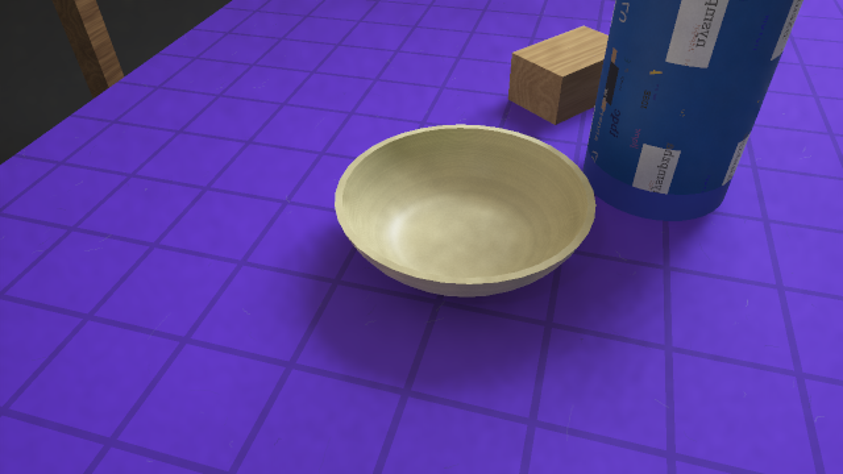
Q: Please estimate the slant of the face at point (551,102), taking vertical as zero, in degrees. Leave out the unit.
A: 1
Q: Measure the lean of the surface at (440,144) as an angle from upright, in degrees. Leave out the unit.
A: 26
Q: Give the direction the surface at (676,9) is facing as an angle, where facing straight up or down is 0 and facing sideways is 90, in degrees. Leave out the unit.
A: 90
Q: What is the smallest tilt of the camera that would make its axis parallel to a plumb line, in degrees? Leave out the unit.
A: 49
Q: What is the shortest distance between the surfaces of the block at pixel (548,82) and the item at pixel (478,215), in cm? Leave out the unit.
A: 6.1
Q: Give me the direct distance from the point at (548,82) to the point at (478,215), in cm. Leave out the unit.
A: 10.1
